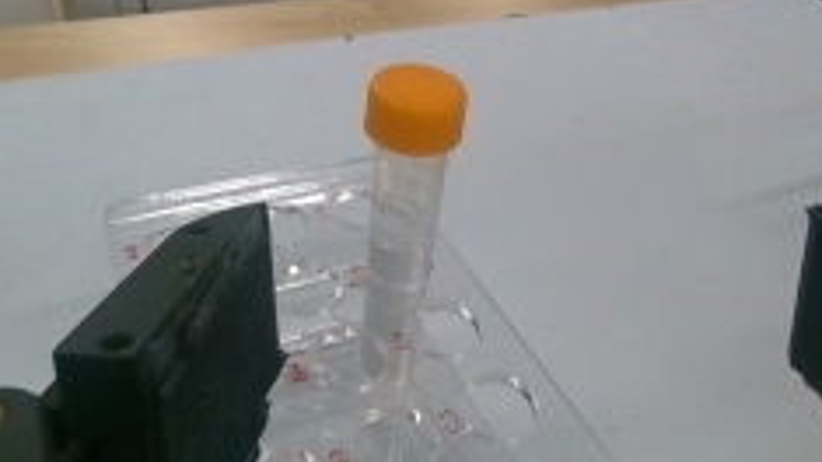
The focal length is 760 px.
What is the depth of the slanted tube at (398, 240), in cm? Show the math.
True size ≈ 6.9 cm
Edge pixels: (381, 381), (421, 65)
Size in pixels = √((421 - 381)² + (381 - 65)²) = 319 px
Depth = focal length · true size / size in pixels = 760 · 6.9 / 319 = 16.4 cm
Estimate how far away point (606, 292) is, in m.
0.303
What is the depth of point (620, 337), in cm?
28.4
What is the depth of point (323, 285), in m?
0.184
